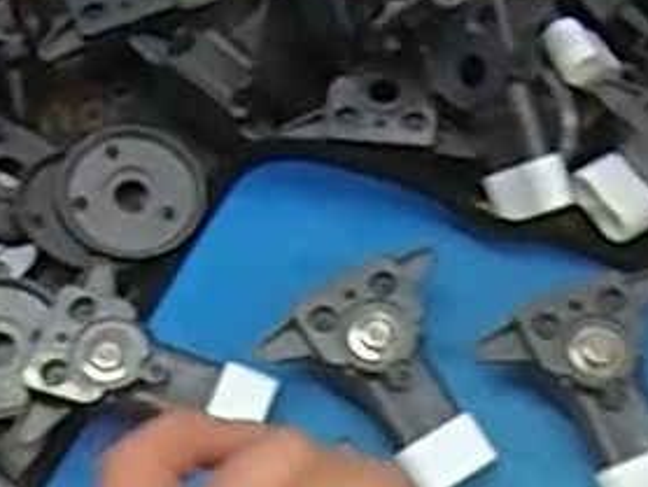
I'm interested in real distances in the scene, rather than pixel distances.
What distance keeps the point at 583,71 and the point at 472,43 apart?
0.113 feet

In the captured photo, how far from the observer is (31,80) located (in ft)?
1.399

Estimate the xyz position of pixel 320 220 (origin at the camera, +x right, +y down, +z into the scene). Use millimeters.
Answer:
(-1, -7, 409)

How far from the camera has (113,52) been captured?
426mm

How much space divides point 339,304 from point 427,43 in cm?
8.7

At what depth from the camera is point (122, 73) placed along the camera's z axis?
0.433 meters

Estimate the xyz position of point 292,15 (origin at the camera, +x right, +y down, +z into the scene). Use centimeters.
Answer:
(-0.9, -6.9, 40.5)

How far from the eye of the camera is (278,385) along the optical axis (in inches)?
14.67

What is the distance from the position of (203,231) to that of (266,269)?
0.022 meters

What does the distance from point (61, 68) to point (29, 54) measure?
1.1cm

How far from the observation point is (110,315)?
373 mm

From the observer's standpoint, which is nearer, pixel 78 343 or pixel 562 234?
pixel 78 343

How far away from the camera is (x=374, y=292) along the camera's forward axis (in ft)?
1.217

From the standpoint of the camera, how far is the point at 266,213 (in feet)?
1.339

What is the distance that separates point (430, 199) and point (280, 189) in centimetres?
4.6

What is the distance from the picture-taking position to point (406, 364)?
0.363 meters

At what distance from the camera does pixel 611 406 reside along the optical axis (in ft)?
1.178

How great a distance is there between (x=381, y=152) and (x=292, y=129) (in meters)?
0.028

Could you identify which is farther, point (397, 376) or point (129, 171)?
point (129, 171)

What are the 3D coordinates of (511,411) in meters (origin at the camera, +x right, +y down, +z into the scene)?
(0.054, 0.048, 0.380)

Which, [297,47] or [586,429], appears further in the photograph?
[297,47]
